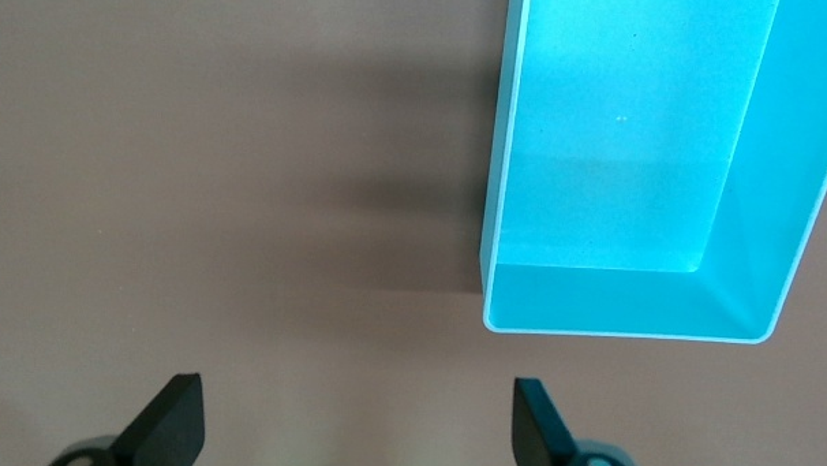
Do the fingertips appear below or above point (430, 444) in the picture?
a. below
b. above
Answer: b
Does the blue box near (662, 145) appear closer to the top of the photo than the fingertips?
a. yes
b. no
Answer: a
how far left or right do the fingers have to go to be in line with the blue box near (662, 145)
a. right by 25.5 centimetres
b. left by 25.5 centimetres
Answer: a
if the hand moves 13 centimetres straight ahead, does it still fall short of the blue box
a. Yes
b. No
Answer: a
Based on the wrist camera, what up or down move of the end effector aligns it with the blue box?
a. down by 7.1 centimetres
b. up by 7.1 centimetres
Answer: b
